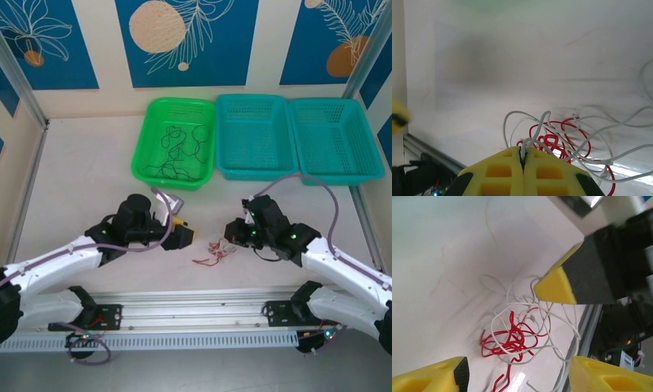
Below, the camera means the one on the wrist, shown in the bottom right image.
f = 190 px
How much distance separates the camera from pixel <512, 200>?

0.454 m

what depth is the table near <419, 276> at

0.242 m

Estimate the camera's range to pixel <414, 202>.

0.293 m

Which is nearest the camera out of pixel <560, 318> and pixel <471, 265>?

pixel <471, 265>

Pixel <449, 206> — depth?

0.331 m

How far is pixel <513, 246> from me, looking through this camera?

0.376 m

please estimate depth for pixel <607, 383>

0.066 m

